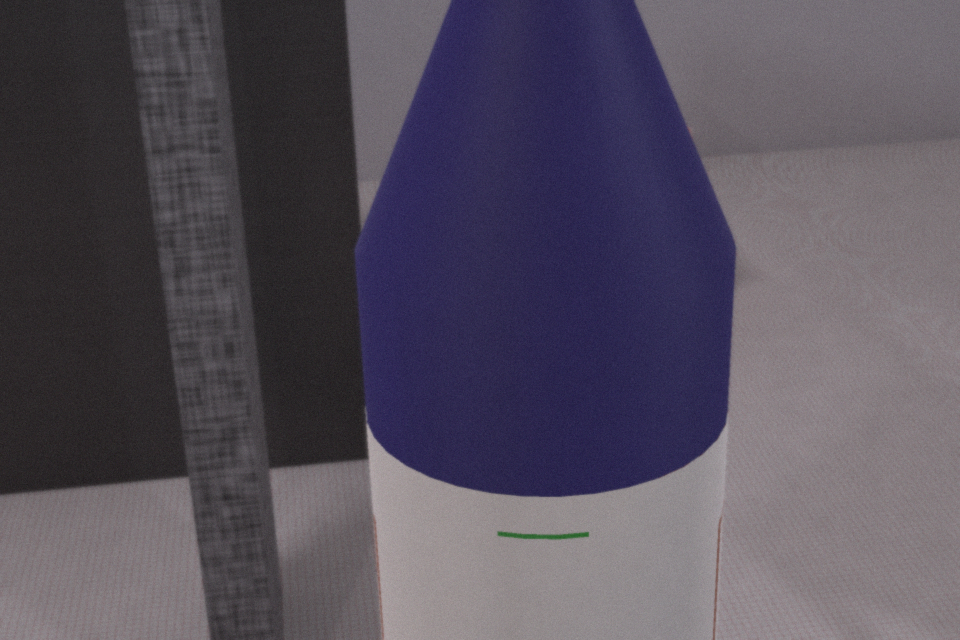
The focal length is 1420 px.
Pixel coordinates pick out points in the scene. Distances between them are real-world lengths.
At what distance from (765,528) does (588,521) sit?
5.778ft

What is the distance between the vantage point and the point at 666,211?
10.13 inches

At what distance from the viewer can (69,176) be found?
1.920 metres

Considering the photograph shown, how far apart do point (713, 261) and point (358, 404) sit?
1.880m

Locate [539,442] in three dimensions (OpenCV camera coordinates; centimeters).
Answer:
(1.1, 2.3, 26.1)

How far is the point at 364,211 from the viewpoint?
3156 millimetres

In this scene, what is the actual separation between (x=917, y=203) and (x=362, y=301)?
9.844 ft

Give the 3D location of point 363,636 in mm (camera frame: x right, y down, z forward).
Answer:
(-146, 396, 1778)

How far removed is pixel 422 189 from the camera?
0.852ft

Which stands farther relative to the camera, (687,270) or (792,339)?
(792,339)

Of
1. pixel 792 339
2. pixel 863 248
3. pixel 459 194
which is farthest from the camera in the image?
pixel 863 248

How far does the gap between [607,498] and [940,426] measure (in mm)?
2071

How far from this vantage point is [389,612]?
303mm

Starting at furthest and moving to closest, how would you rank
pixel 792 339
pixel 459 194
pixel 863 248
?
1. pixel 863 248
2. pixel 792 339
3. pixel 459 194

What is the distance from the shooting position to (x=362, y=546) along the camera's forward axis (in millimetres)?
1959

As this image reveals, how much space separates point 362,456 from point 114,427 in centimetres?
37.0

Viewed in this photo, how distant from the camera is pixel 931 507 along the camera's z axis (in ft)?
6.583

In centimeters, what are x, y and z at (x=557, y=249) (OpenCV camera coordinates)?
(1.4, -1.2, 25.0)

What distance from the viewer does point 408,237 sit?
261 millimetres

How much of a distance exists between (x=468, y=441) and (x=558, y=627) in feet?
0.143

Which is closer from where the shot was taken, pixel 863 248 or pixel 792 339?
pixel 792 339

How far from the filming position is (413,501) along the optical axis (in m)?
0.279
